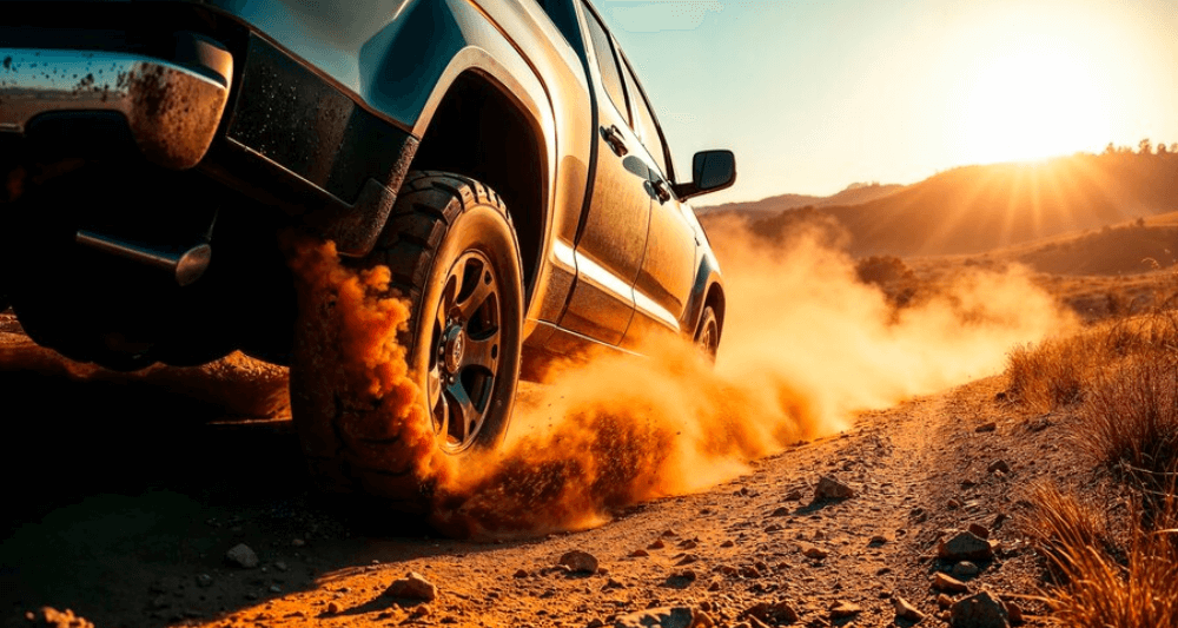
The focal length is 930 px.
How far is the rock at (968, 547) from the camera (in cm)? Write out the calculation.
Opposite edges: (937, 547), (992, 547)
Physical size ≈ 14.5 cm
Apparent size = 992 − 937 = 55 px
Distance = focal length × physical size / apparent size = 930 × 14.5 / 55 = 245.2 cm
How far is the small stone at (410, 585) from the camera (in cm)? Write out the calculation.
Opposite edges: (384, 590), (437, 595)
Physical size ≈ 12.5 cm
Apparent size = √((437 − 384)² + (595 − 590)²) = 53 px
Distance = focal length × physical size / apparent size = 930 × 12.5 / 53 = 219.3 cm
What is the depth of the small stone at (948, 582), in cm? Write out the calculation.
Opposite edges: (932, 578), (968, 590)
Physical size ≈ 9.1 cm
Apparent size = √((968 − 932)² + (590 − 578)²) = 38 px
Distance = focal length × physical size / apparent size = 930 × 9.1 / 38 = 222.7 cm
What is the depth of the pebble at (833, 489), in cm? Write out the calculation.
Opposite edges: (813, 493), (854, 491)
Physical size ≈ 14.9 cm
Apparent size = √((854 − 813)² + (493 − 491)²) = 41 px
Distance = focal length × physical size / apparent size = 930 × 14.9 / 41 = 338.0 cm
